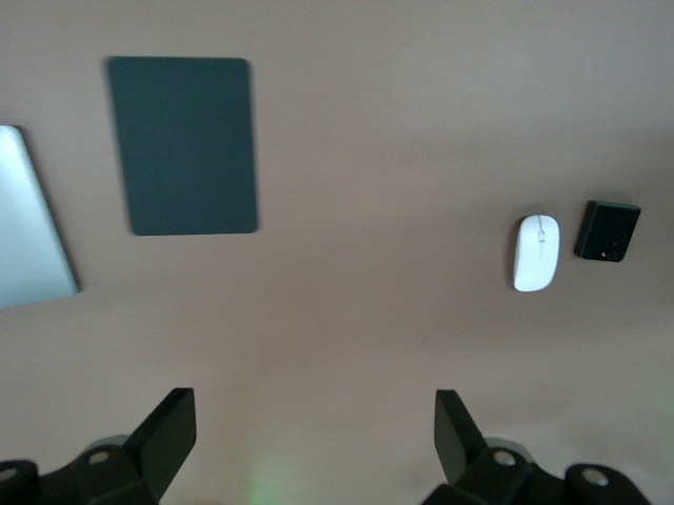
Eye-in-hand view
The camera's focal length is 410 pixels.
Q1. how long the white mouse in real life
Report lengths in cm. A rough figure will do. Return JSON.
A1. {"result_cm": 11}

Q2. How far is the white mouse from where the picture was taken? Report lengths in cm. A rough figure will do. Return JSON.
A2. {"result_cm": 56}

